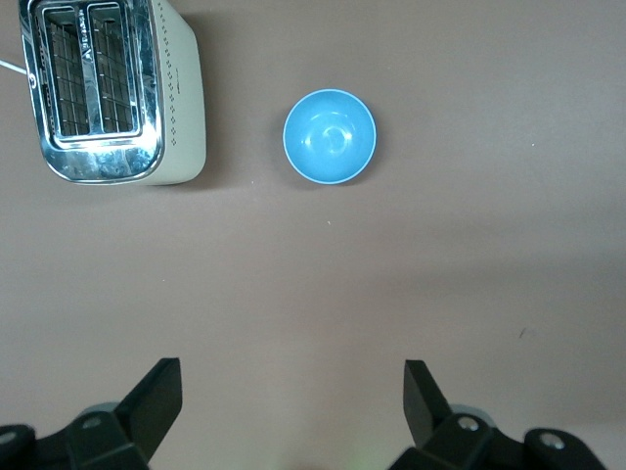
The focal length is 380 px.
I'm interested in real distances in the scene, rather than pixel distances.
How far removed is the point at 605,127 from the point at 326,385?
600 millimetres

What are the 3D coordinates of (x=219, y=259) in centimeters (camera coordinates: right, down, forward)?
(-15.9, 3.4, 62.5)

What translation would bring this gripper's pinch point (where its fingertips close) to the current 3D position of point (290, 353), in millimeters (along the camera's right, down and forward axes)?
(-32, 132, 477)

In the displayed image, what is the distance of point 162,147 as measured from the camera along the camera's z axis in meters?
0.453

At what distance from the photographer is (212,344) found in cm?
64.5

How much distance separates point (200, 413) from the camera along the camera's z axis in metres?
0.663

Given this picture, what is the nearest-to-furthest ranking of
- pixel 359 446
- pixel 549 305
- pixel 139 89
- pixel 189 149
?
1. pixel 139 89
2. pixel 189 149
3. pixel 549 305
4. pixel 359 446

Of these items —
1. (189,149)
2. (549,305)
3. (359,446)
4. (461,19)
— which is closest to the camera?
(189,149)

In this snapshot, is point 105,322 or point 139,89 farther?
point 105,322

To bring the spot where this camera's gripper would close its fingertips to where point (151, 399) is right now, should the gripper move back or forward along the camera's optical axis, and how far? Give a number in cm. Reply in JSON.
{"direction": "back", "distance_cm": 4.1}

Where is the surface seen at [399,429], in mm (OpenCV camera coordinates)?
(144, 329, 652)

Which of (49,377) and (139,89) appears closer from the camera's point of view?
(139,89)

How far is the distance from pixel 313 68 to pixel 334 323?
1.337 ft

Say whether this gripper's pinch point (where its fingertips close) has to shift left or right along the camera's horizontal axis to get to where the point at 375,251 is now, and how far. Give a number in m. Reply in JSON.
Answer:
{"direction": "right", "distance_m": 0.106}

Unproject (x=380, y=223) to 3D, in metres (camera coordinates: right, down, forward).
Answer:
(0.102, -0.025, 0.607)

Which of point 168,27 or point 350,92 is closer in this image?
point 168,27

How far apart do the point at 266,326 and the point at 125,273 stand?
0.253m

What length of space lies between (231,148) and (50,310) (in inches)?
16.67

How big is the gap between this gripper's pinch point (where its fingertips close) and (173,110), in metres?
0.418

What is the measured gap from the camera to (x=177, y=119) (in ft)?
1.585

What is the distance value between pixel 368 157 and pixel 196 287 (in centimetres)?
35.0

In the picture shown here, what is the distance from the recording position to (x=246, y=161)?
0.603m

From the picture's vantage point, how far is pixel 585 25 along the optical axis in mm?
554

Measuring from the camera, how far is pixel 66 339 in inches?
25.78

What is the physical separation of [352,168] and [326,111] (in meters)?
0.095

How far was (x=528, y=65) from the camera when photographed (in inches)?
22.21

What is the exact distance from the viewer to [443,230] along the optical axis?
23.75 inches
